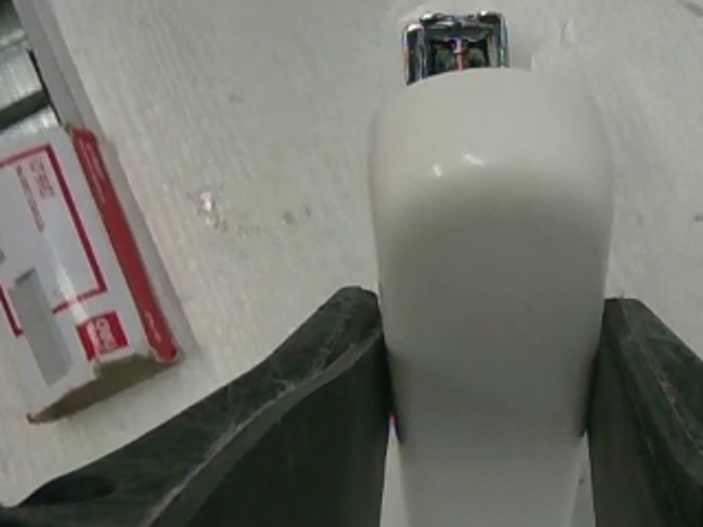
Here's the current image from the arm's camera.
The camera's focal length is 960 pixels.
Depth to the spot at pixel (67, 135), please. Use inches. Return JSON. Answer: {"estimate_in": 10.3}
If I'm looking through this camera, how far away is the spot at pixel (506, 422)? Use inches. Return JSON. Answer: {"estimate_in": 5.1}
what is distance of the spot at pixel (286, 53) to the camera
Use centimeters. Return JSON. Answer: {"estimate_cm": 26.6}
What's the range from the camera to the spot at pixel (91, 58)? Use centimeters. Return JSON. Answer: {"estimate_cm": 27.7}
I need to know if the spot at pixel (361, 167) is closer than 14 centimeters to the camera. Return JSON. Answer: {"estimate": false}
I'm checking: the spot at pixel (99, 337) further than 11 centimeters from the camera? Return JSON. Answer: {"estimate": true}
